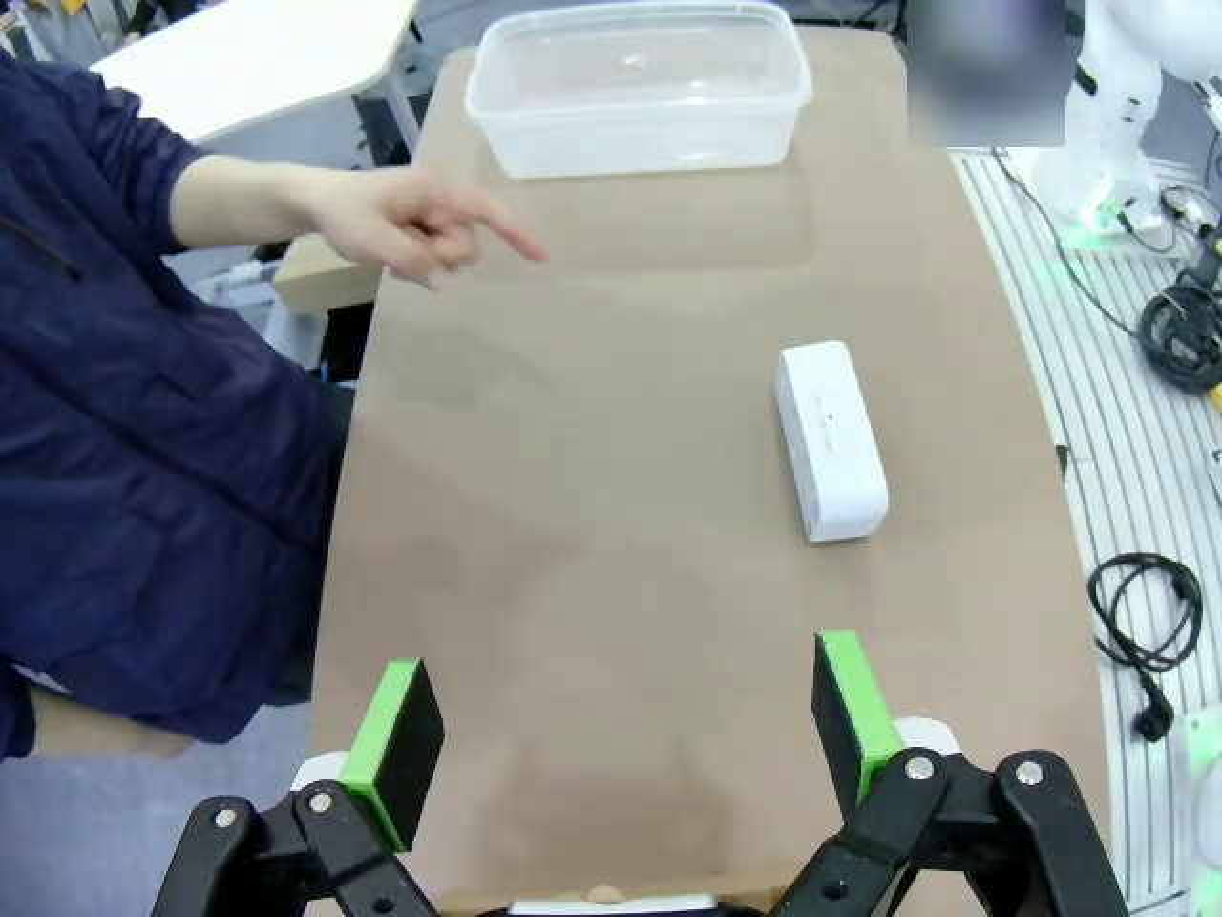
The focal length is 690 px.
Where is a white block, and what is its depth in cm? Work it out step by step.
Pixel: (835, 438)
Edge pixels: (809, 345), (852, 539)
Size in pixels = √((852 − 809)² + (539 − 345)²) = 199 px
True size ≈ 14.0 cm
Depth = focal length × true size / size in pixels = 690 × 14.0 / 199 = 48.5 cm
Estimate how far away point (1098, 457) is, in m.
0.63
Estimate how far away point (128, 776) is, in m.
1.30
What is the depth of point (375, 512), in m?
0.53
